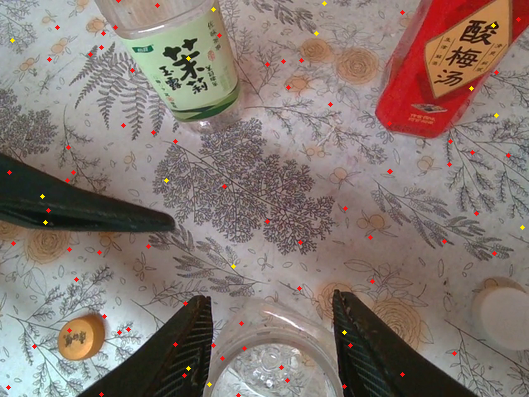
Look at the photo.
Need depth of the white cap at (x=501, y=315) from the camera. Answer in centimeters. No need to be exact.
21 cm.
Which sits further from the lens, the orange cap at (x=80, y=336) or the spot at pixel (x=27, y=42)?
The spot at pixel (x=27, y=42).
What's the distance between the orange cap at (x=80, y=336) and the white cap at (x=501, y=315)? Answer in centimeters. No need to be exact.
29 cm.
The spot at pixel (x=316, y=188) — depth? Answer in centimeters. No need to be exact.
26 cm.
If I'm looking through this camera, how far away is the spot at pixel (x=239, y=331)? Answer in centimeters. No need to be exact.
23 cm.
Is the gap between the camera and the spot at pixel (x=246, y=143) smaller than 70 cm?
Yes.
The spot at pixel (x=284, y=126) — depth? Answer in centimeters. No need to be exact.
28 cm.
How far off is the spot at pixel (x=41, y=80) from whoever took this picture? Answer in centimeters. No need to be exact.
32 cm.
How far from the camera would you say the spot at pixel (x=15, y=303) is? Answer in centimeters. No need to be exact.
26 cm.
